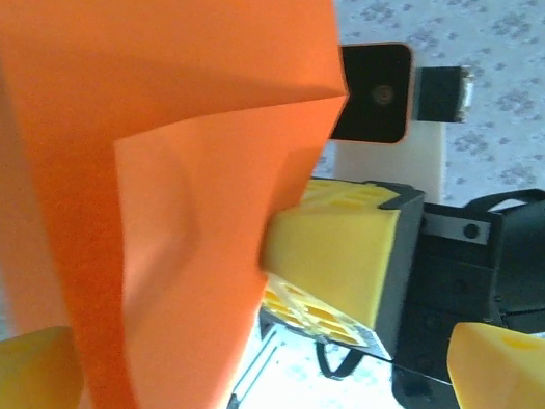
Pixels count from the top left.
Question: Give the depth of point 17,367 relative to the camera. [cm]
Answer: 7.0cm.

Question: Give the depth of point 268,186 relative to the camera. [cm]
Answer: 11.0cm.

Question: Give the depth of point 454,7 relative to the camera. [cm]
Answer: 62.8cm.

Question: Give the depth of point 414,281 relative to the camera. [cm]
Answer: 16.4cm.

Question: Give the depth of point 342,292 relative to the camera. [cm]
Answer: 11.1cm.

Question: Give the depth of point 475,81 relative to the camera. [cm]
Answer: 62.7cm.

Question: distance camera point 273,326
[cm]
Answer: 78.1cm.

